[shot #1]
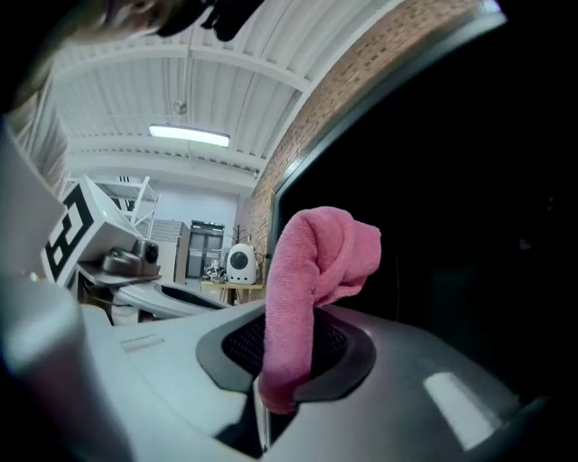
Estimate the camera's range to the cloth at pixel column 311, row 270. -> Approx. 7.6 cm
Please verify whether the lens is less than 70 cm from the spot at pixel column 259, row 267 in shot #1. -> No
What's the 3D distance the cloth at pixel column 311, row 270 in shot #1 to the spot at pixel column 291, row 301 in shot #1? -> Approx. 2.1 cm
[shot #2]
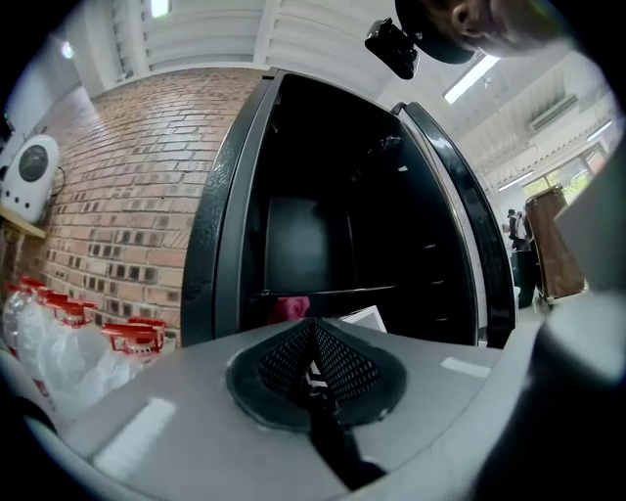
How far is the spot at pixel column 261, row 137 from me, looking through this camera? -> Approx. 11.4 cm
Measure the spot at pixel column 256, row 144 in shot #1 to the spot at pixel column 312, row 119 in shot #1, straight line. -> Approx. 158.4 cm
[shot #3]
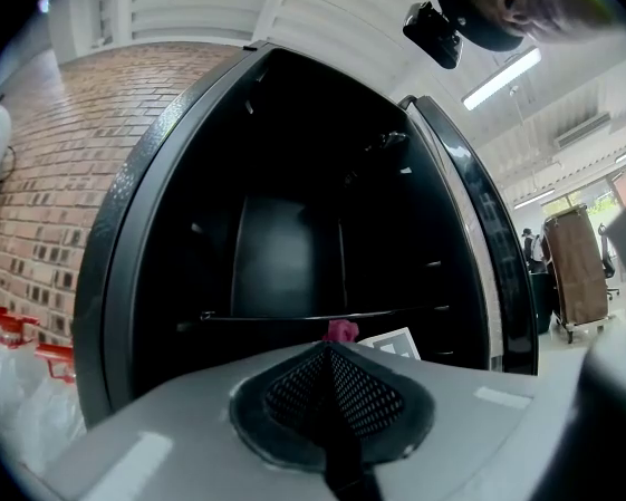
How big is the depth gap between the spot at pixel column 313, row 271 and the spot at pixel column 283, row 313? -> Approx. 5.7 cm
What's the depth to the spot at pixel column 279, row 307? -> Approx. 36.8 cm
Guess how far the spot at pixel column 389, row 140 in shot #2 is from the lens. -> Approx. 29.5 cm
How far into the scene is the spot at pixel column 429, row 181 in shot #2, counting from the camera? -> Approx. 24.4 cm
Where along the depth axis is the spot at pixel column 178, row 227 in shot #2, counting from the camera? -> Approx. 36.0 cm
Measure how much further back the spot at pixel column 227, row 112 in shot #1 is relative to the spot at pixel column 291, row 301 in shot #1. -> Approx. 140.2 cm
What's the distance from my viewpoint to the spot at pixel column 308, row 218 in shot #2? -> Approx. 46.6 cm
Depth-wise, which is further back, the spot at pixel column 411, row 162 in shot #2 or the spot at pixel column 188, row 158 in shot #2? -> The spot at pixel column 188, row 158 in shot #2
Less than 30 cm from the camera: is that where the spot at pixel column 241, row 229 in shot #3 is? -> No
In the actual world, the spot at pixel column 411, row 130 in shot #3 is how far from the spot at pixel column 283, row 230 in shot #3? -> Approx. 37.9 cm
